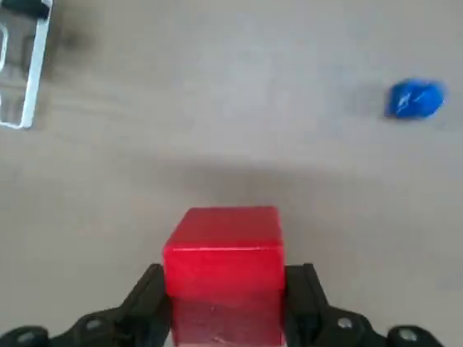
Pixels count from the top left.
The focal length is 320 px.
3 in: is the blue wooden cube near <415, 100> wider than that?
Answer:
no
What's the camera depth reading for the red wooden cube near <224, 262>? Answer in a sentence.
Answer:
The camera is 5 in from the red wooden cube near <224, 262>.
